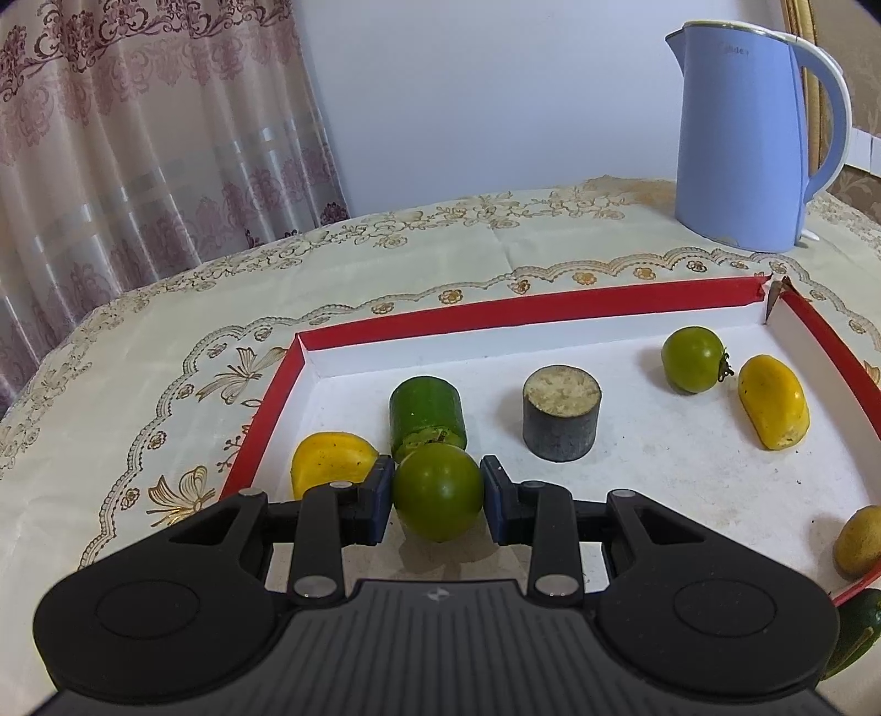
Camera-to-cut green cylinder at pixel (423, 406) range? Give it in inches. Number only.
Answer:
6.8
Would the smooth round green fruit at pixel (439, 483) go between two walls 2.1 inches apart? Return a boolean.
Answer:
true
Depth to the smooth round green fruit at pixel (439, 483), please. Give it in inches. Number only.
Answer:
4.9
